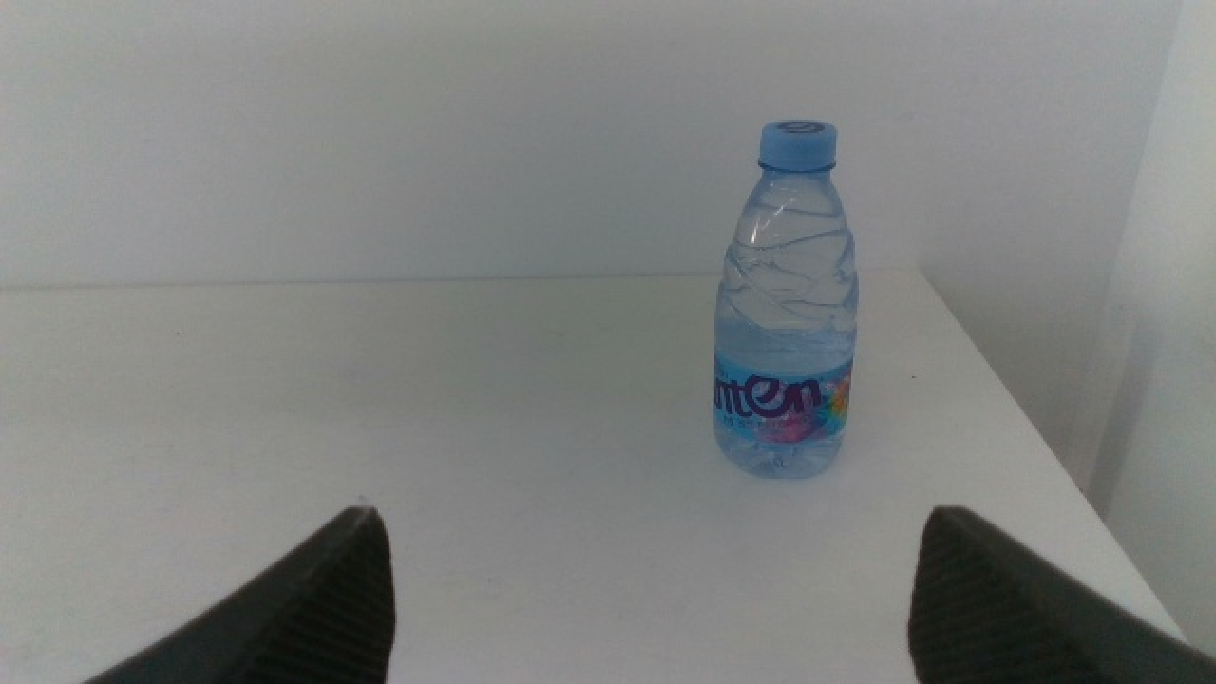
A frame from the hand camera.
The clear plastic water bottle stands 16.5 cm high.
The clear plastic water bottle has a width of 6.1 cm.
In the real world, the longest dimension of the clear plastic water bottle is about 16.4 cm.
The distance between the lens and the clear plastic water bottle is 37.4 cm.
